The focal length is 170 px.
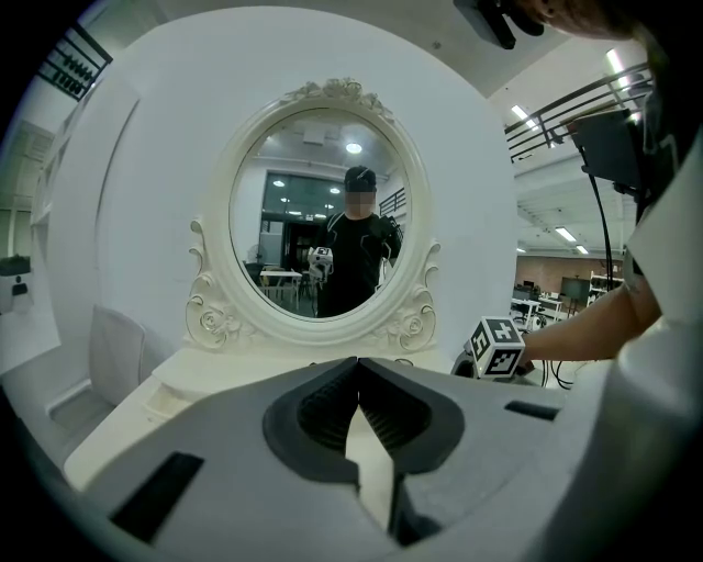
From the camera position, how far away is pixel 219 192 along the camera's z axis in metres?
0.289

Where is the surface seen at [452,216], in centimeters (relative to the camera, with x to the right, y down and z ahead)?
(30.0, -19.1, 45.0)

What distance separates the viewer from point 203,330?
304 millimetres

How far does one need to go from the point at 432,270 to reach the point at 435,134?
0.455m

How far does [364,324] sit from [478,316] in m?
0.464

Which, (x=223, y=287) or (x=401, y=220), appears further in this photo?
(x=401, y=220)

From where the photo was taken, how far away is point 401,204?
416mm

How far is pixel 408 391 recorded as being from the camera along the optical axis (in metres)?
0.064

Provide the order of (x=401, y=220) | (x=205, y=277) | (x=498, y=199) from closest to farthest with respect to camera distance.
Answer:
(x=205, y=277)
(x=401, y=220)
(x=498, y=199)

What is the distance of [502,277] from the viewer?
1.806ft

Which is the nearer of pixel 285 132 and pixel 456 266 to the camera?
pixel 285 132

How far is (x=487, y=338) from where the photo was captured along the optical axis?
21.1 centimetres

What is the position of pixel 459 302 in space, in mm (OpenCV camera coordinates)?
(349, 79, 494)

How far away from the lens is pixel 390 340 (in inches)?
16.77

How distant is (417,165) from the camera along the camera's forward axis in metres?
0.374

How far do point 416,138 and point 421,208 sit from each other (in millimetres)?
237

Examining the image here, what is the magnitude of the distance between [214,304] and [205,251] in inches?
4.75
